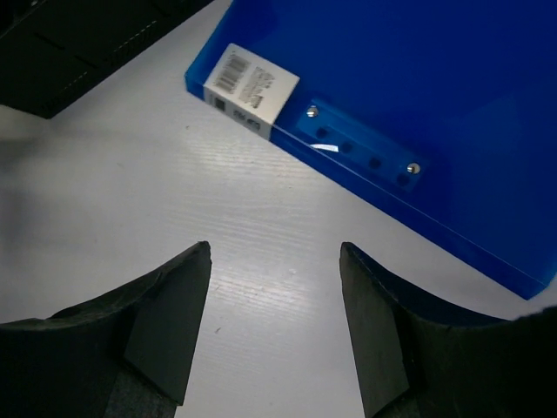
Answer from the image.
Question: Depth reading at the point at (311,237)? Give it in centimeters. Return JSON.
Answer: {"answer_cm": 27.2}

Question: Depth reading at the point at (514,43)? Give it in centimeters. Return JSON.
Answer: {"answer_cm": 23.5}

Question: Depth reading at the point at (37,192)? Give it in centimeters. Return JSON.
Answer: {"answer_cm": 34.9}

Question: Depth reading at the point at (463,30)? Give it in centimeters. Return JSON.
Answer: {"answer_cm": 24.3}

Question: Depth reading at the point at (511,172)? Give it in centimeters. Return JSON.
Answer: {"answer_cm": 23.1}

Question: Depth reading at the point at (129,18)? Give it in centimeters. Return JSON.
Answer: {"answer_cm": 28.1}

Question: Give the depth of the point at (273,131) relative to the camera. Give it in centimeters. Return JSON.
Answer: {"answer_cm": 27.4}

